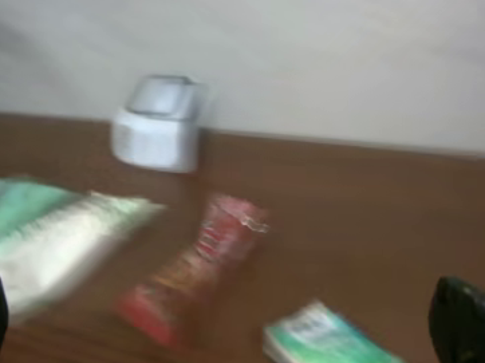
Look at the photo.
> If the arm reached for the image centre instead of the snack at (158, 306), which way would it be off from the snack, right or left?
right
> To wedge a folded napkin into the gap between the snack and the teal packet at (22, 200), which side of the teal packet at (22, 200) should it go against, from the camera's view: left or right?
right
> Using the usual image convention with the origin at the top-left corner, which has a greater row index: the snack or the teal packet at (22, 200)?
the snack
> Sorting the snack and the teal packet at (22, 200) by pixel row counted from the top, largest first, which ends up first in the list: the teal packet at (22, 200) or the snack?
the snack
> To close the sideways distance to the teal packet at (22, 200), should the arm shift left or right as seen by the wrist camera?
left
